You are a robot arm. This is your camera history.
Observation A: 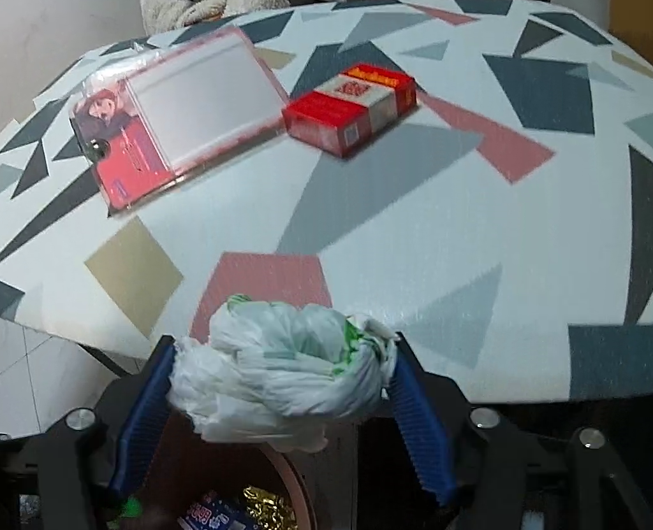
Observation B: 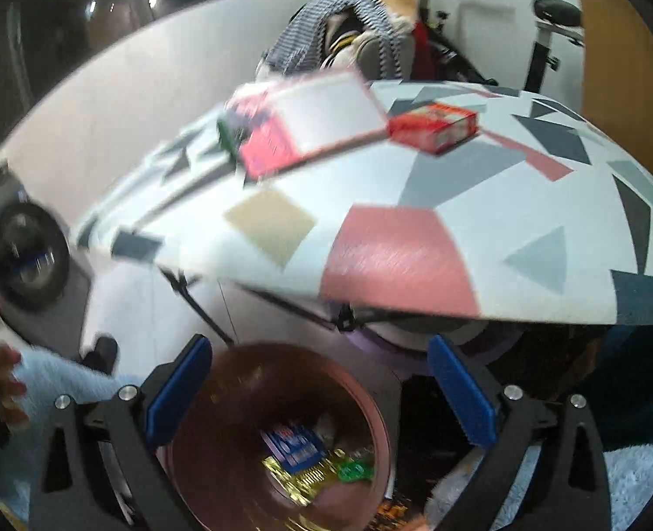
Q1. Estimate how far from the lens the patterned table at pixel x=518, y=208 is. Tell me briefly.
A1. Maybe 14.3 cm.

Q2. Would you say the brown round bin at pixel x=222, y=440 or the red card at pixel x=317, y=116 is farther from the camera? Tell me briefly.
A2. the brown round bin

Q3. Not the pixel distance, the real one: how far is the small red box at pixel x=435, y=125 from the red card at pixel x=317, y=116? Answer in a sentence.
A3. The distance is about 11.3 cm.

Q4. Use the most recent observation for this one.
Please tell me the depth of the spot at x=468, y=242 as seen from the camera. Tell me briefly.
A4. Around 13.5 cm.

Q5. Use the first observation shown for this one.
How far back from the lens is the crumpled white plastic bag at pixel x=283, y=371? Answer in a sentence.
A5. It's 9.9 cm away.

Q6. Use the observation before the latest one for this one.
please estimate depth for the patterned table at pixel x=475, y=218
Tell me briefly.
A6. 20.2 cm.

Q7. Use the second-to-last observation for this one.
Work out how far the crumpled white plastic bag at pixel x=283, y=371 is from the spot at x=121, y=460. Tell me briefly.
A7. approx 4.7 cm

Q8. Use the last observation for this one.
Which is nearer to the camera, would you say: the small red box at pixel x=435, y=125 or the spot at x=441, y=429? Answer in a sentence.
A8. The small red box at pixel x=435, y=125 is nearer.

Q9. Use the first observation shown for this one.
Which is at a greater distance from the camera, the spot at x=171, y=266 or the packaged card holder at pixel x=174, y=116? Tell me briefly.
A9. The packaged card holder at pixel x=174, y=116.

